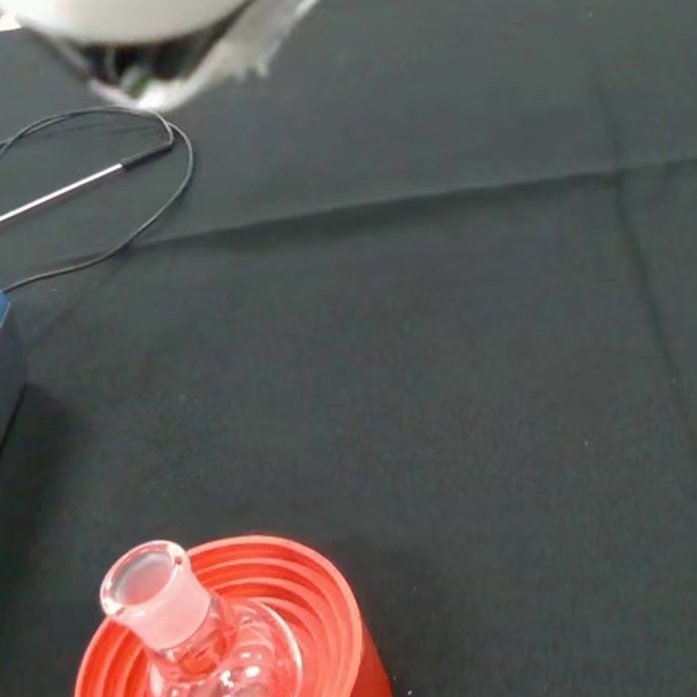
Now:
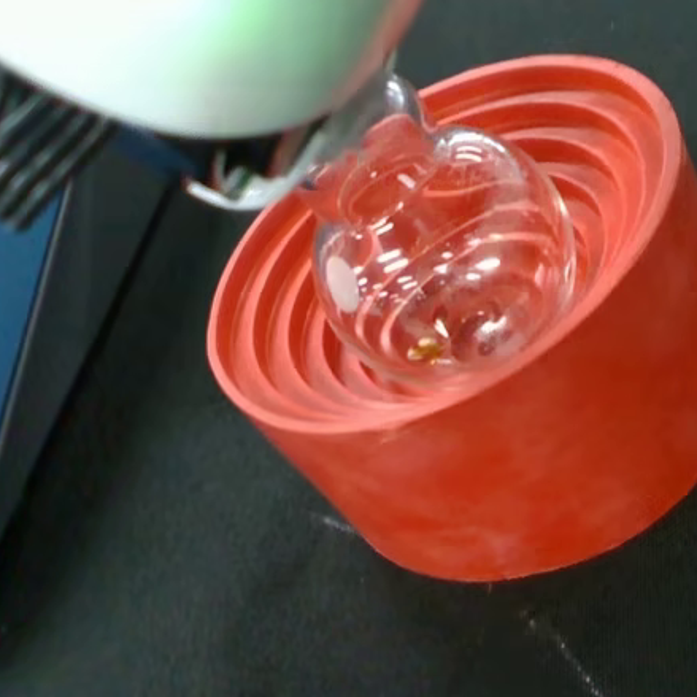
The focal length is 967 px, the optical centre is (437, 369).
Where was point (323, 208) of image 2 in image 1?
[165, 668]
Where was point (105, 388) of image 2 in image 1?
out of view
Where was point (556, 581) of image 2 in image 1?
out of view
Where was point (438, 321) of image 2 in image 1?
out of view
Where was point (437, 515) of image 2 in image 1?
out of view
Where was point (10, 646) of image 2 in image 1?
out of view
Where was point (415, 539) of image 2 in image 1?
out of view
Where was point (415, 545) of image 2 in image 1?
out of view
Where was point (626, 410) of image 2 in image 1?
out of view
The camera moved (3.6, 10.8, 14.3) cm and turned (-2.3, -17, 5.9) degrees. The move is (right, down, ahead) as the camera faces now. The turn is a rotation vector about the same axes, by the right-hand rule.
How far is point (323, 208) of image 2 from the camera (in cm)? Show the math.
Same point in image 1: (165, 668)
Lens distortion: small
Without the rotation = (165, 668) rotated by (2.3, 17, -5.9) degrees = (488, 627)
Disparity in y = 627 − 208 = 419 px
Pixels from centre = 627 − 369 = 258 px
Depth = (focal length × move down − pixels from centre × move ahead) / disparity = (967 × 10.8 − 258 × 14.3) / 419 = (10443.6 − 3689.4) / 419 = 6754.2 / 419 = 16.1 cm
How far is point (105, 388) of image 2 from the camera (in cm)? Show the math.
Same point in image 1: out of view, so can't triangulate
Depth ≈ 28.5 cm
